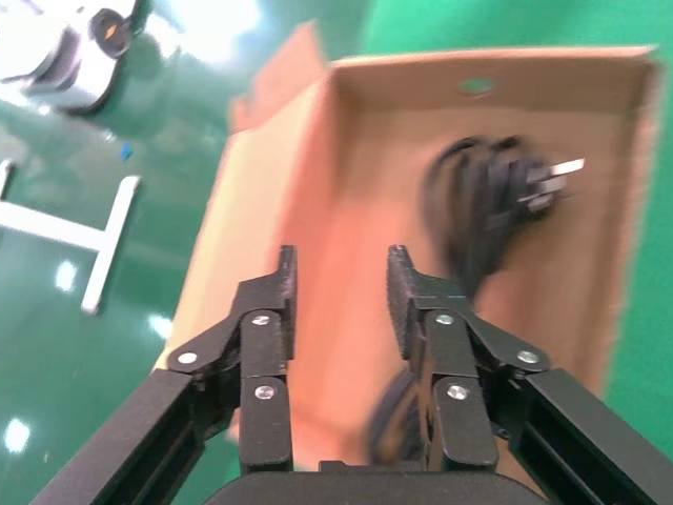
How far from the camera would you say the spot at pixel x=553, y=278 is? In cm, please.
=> roughly 24.4 cm
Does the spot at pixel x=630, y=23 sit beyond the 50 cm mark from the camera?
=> no
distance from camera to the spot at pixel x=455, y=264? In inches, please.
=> roughly 10.1 in
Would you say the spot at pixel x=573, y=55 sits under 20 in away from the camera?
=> yes
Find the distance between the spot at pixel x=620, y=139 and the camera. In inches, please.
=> roughly 9.6 in
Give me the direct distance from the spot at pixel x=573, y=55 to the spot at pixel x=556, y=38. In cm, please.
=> roughly 8.2 cm
